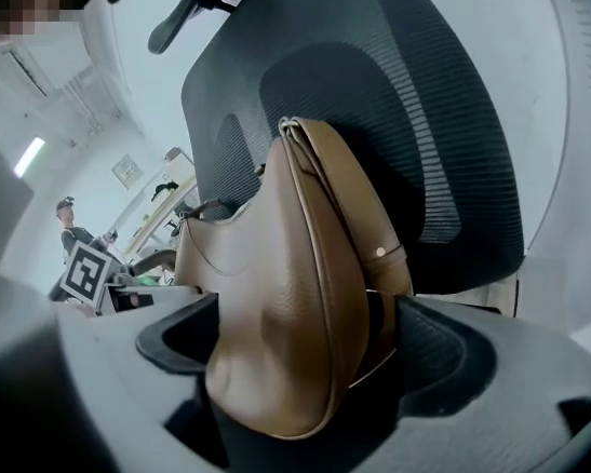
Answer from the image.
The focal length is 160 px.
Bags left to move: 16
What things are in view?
In view are a brown handbag, a black mesh chair, gripper jaws, a black-and-white square marker, a person, a ceiling light and a picture on the wall.
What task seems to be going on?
The gripper seems to be picking up or placing a brown handbag at an office chair.
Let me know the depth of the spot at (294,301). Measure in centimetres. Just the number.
8.6
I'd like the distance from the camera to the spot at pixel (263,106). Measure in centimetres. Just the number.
14.7
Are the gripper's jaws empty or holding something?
They appear to be holding a brown bag between them.
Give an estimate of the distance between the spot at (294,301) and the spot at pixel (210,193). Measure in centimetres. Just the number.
28.1
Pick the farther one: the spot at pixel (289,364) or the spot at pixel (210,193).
spot at pixel (210,193)
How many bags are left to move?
There are 16 bags left to move.
